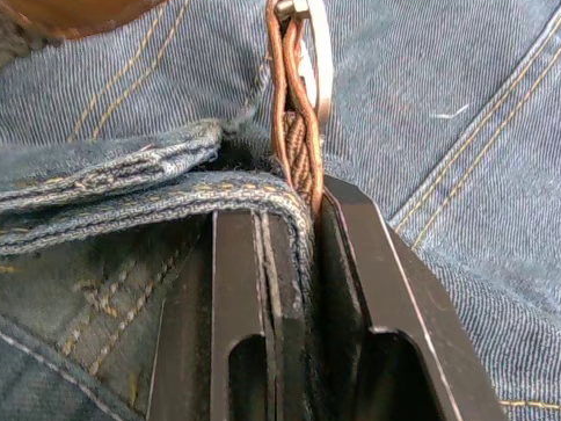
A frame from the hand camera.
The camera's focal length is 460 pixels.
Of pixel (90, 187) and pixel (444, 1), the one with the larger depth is pixel (444, 1).
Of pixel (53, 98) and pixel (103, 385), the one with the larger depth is pixel (53, 98).
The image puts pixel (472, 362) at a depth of 6.0 centimetres.
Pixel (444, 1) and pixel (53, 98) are 14.6 centimetres apart.
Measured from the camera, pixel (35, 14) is 8.0 centimetres away.
